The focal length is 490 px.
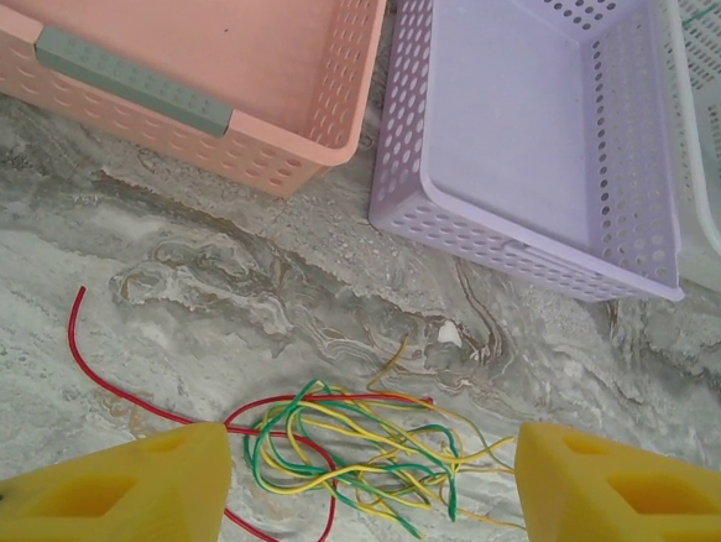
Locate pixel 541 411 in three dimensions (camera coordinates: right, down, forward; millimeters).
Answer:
(143, 111, 383)

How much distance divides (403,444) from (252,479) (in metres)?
0.099

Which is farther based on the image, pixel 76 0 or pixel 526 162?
pixel 526 162

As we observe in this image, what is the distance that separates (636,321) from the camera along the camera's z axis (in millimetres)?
470

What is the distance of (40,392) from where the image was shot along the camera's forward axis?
0.768ft

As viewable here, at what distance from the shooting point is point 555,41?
522 millimetres

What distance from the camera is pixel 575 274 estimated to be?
1.207ft

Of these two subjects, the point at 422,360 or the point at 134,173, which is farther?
the point at 422,360

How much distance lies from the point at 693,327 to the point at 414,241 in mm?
361

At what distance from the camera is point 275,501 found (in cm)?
27.3

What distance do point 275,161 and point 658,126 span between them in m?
0.360

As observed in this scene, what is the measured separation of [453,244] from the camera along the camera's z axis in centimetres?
35.2

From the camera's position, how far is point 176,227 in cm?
28.4

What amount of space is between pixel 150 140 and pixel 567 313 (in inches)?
14.00

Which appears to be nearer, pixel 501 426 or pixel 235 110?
pixel 235 110

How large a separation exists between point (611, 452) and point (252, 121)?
20.5 cm

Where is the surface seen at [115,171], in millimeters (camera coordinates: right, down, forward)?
(-140, -57, 276)

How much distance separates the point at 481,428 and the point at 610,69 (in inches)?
15.53

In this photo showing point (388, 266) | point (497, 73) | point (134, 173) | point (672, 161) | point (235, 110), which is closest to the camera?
point (235, 110)

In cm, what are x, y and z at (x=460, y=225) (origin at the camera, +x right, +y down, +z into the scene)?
(6.5, -3.0, 31.7)

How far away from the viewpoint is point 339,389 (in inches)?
12.02

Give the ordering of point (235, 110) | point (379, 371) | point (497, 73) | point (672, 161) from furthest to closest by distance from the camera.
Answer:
point (497, 73) → point (672, 161) → point (379, 371) → point (235, 110)

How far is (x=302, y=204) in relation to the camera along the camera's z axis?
0.328m
